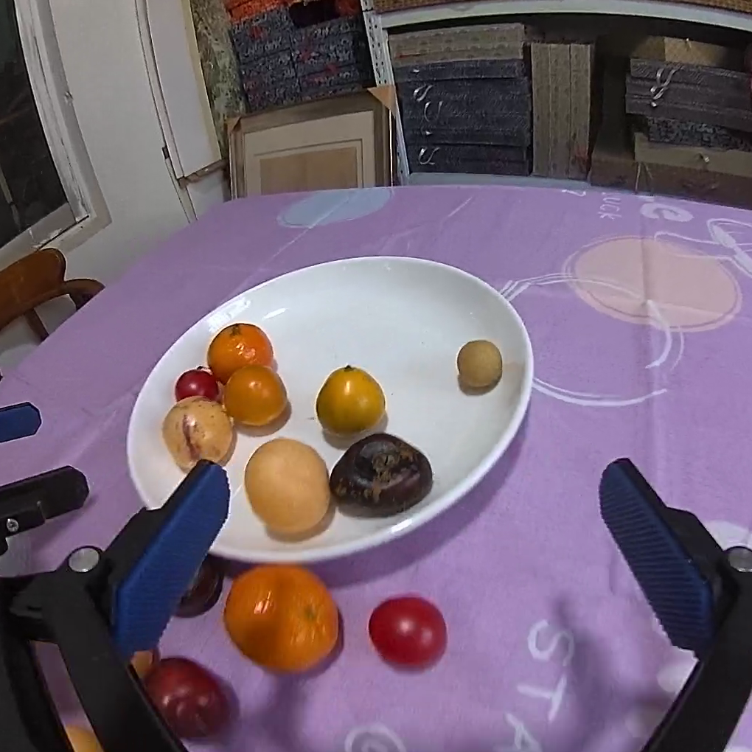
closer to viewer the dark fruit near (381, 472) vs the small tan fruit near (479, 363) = dark fruit
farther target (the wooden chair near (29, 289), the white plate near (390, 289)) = wooden chair
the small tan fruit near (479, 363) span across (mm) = 28
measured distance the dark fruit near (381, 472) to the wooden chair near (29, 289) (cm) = 106.1
